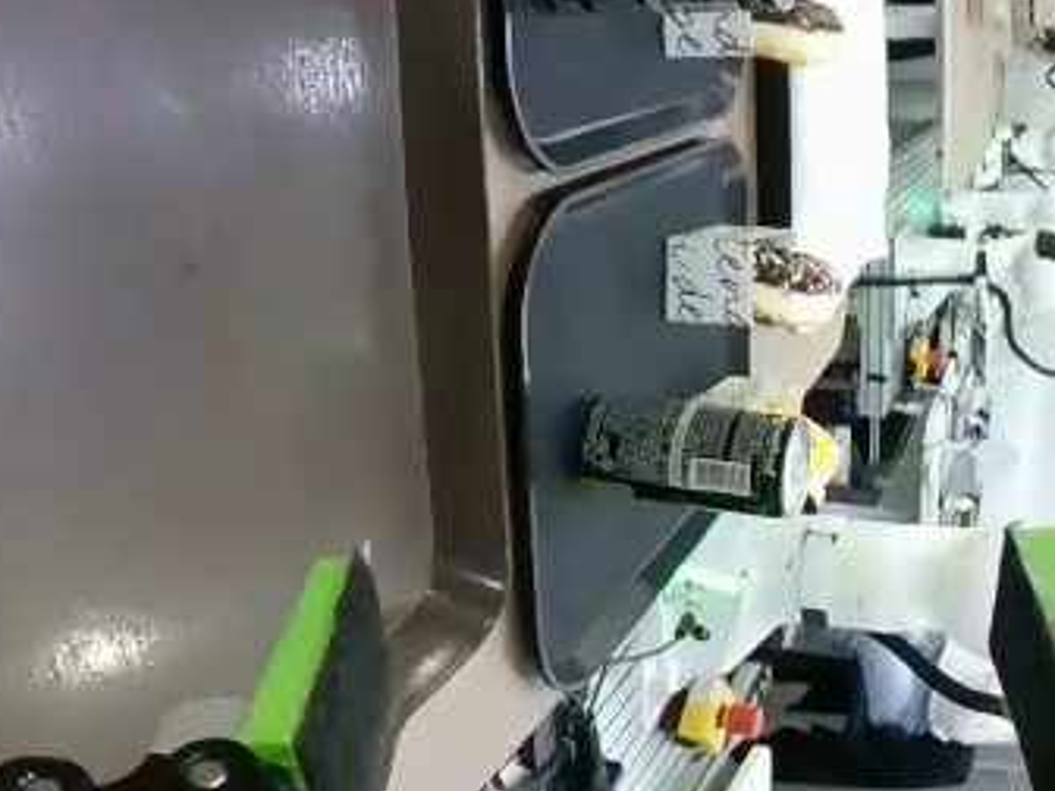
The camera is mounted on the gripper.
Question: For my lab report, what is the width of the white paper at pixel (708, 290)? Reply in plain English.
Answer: 2.0in, roughly.

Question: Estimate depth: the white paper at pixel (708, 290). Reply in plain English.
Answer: Close to 27.4in.

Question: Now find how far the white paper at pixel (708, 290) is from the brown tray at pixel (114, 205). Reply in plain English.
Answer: 17.8in or so.

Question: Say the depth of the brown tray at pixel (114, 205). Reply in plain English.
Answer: Close to 11.3in.

